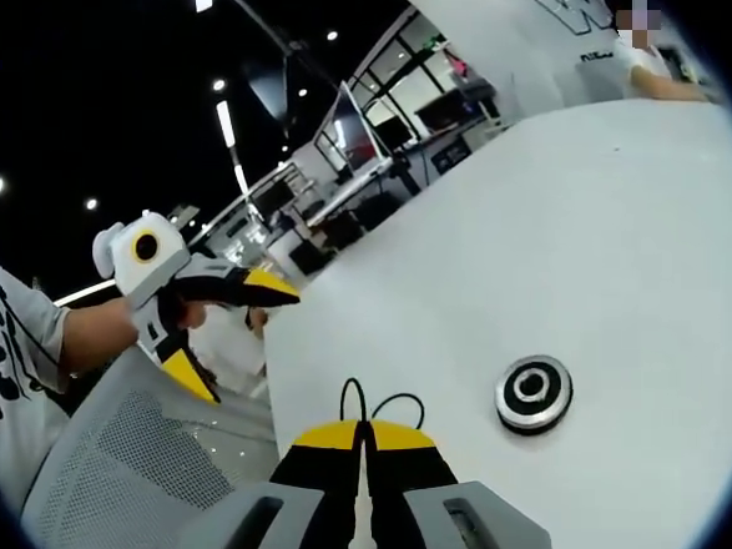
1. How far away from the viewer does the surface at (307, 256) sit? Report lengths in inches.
Around 130.8 inches.
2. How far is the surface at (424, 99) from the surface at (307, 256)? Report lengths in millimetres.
That's roughly 2572 millimetres.
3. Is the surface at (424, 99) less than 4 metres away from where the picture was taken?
yes
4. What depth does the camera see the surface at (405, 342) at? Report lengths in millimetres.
Estimated at 218 millimetres.
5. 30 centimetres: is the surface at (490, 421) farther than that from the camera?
no
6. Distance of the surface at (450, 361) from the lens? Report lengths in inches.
Around 6.8 inches.
